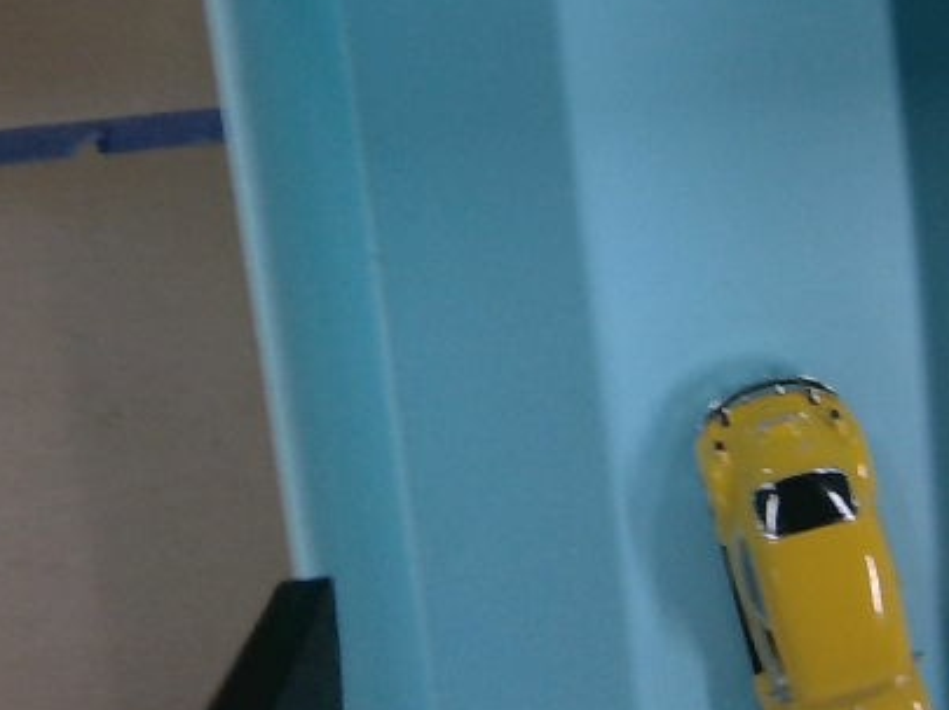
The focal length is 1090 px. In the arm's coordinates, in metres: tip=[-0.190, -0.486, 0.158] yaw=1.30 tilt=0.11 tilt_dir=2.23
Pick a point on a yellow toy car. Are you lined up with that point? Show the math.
Yellow toy car: at (781, 451)
Where the gripper would land: (586, 389)
Gap right in the picture ≈ 0.051 m
Gap up in the picture ≈ -0.013 m
Picture right, in the arm's axes = (cos(yaw), sin(yaw)) = (cos(1.30), sin(1.30)) = (0.267, 0.964)
Picture up, in the arm's axes = (-sin(yaw), cos(yaw)) = (-0.964, 0.267)
Move = gap right × picture right + gap up × picture up = 0.051 × (0.267, 0.964) + (-0.013) × (-0.964, 0.267) = (0.026, 0.046) m
Target = tip + move = (-0.190, -0.486) + (0.026, 0.046) = (-0.164, -0.440) m
Length of the move = √(0.026² + 0.046²) = 0.053 m
Lined up (within 0.02 m)? 0.053 ≥ 0.02, so no
